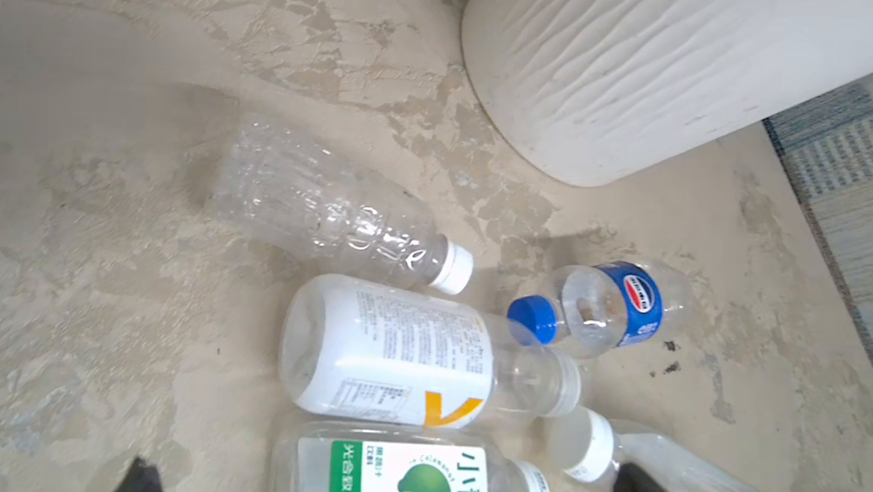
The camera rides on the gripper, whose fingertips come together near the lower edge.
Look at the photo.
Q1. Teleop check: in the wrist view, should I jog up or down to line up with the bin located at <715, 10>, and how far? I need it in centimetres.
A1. 4.3 cm up.

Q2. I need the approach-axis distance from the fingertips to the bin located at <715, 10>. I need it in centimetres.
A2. Around 24.7 cm.

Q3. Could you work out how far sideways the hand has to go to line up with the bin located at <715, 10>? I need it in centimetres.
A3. 18.6 cm right.

